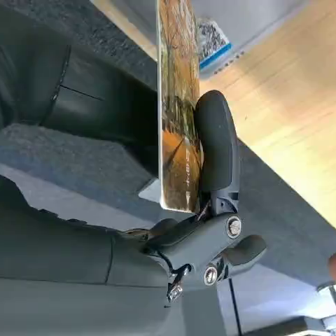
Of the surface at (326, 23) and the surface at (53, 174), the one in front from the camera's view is the surface at (326, 23).
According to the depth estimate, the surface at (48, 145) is 1.28 m from the camera.
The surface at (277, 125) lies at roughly 0.25 m from the camera.
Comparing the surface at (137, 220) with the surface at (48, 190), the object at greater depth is the surface at (137, 220).
